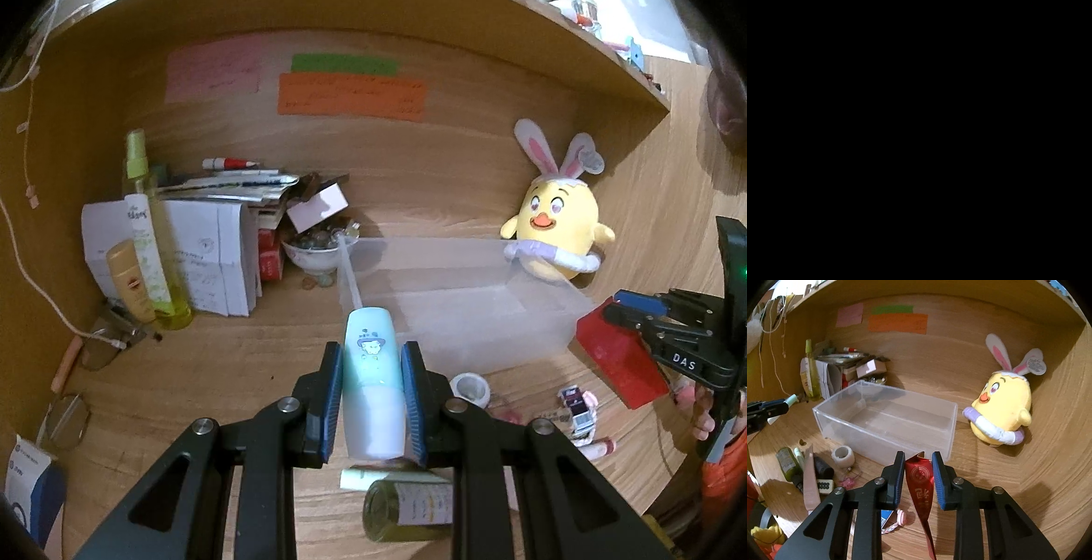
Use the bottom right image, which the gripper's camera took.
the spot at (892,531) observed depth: 135 millimeters
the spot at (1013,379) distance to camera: 213 millimeters
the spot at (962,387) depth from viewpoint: 374 millimeters
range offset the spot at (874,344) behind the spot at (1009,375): 159 millimeters
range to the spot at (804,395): 373 millimeters
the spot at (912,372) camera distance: 400 millimeters
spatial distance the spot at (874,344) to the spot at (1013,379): 421 millimeters
